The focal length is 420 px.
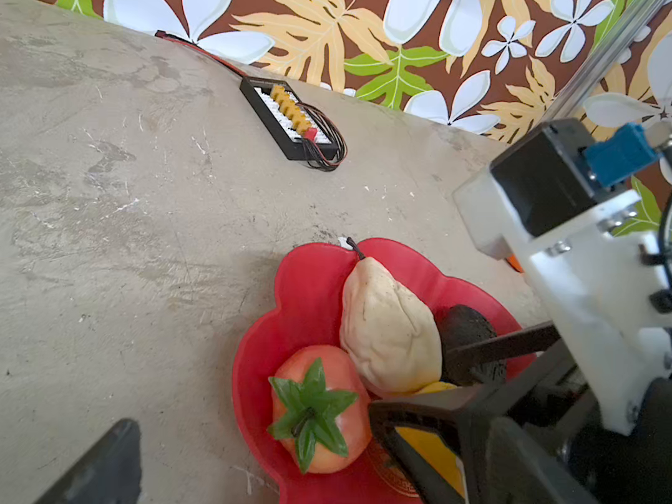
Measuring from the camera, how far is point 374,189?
49.9 cm

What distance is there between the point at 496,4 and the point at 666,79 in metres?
0.327

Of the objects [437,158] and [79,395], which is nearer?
[79,395]

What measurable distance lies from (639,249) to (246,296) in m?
0.237

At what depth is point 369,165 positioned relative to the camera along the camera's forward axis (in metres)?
0.534

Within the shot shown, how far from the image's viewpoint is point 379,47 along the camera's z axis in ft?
2.180

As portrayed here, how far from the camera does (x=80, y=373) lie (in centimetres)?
22.8

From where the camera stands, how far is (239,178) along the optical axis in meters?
0.398

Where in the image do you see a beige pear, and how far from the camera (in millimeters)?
(387, 331), 271 millimeters

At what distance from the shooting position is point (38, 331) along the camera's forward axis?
0.757 ft

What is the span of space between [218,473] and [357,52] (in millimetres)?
601

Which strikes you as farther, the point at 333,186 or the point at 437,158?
the point at 437,158

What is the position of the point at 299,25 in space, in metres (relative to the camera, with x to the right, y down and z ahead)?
(-0.056, -0.318, 0.600)

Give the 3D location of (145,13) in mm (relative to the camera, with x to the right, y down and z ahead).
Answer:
(-255, -298, 522)

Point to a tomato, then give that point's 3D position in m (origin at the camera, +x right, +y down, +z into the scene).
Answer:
(321, 412), at (-0.008, 0.075, 0.222)

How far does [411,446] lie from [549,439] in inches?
3.17

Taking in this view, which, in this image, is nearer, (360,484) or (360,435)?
(360,435)

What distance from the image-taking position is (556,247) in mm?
146

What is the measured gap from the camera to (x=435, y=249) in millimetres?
475
